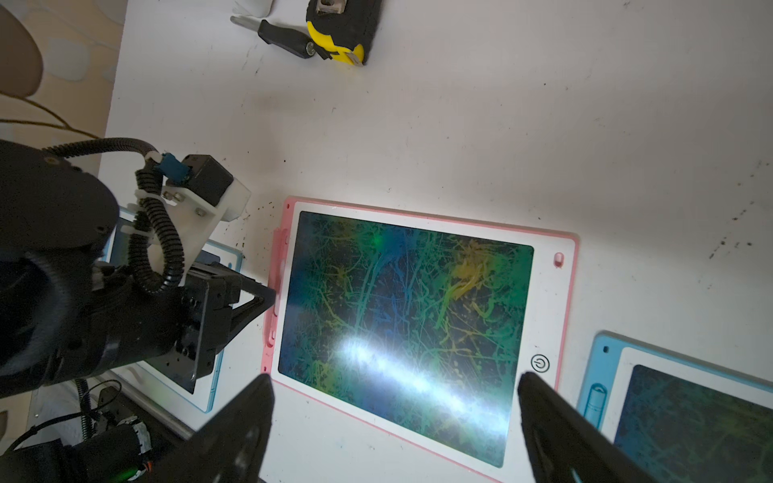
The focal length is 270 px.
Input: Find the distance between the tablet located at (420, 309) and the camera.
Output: 244 mm.
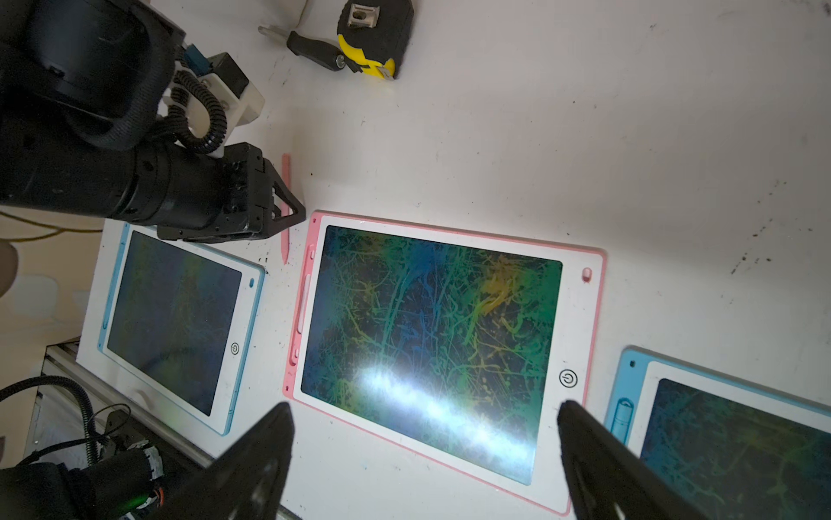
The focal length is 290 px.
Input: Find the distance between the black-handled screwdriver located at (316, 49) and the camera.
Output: 311 mm.
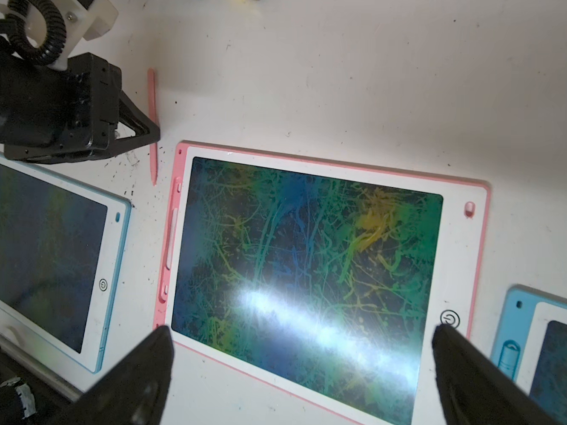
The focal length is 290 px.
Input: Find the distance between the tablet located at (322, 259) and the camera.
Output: 241 mm.
